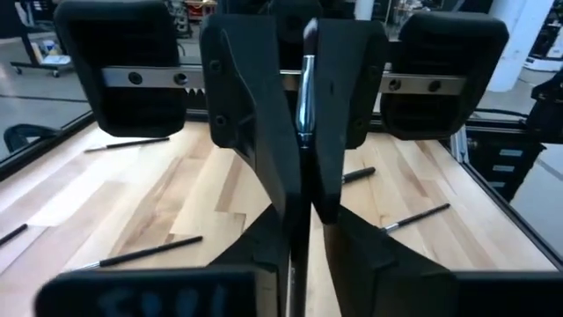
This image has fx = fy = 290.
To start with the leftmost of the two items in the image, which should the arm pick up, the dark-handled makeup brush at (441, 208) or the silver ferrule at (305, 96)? the silver ferrule
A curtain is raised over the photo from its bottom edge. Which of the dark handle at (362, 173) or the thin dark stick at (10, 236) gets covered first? the thin dark stick
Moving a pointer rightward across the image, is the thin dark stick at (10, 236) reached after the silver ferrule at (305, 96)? no
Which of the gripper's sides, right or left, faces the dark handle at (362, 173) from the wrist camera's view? right
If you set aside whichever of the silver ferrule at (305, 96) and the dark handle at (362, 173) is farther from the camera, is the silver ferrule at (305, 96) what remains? yes
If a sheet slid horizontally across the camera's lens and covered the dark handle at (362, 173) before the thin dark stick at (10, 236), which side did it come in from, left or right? right
